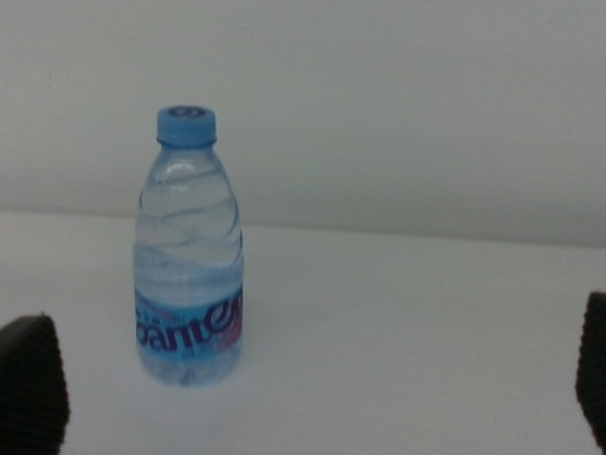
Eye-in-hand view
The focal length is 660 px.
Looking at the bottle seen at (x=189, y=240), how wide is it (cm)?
6.0 cm
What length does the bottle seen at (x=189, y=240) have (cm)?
16.7 cm
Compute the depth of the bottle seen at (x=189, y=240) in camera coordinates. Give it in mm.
364 mm
